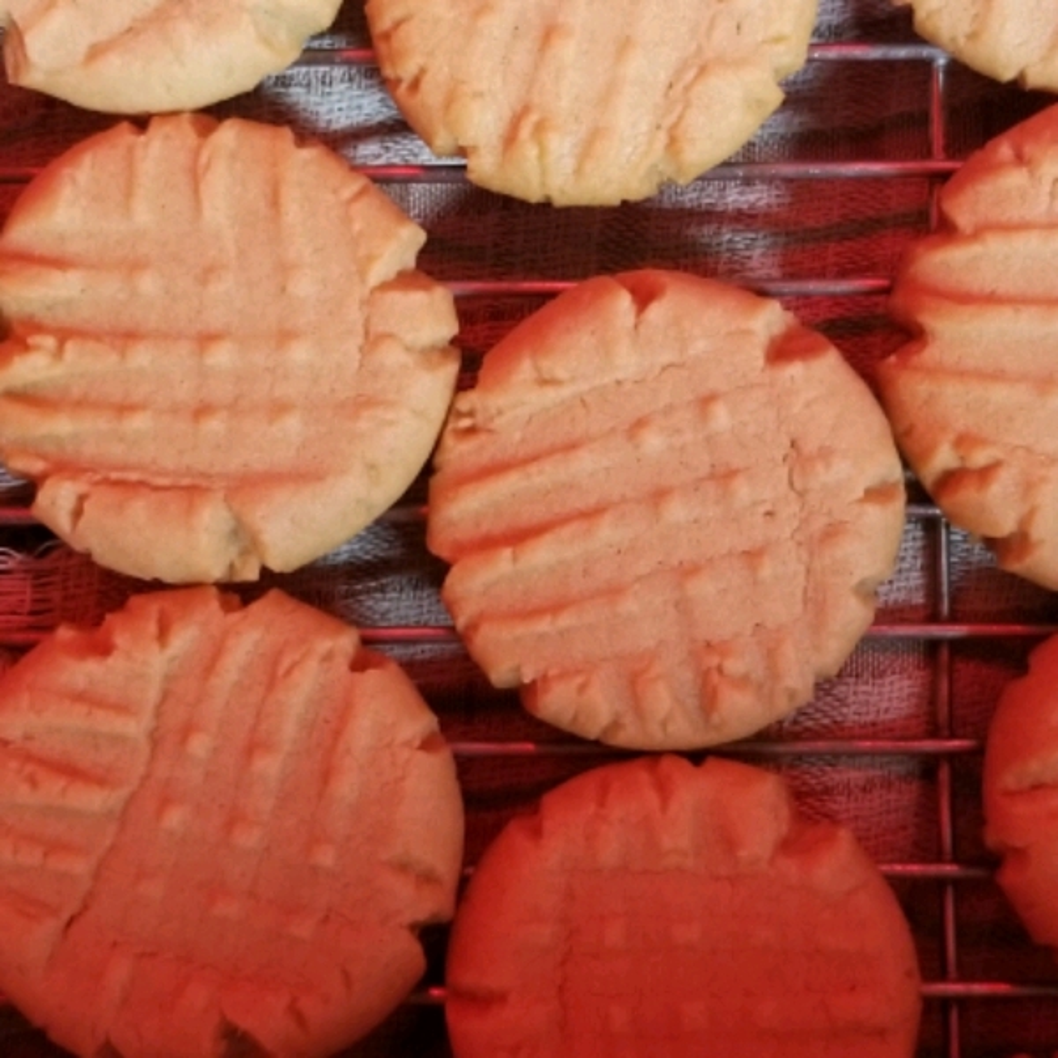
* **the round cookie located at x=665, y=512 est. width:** 6.4 centimeters.
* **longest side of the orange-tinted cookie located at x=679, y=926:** 6.1 centimeters.
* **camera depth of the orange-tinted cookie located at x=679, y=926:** 30.6 centimeters.
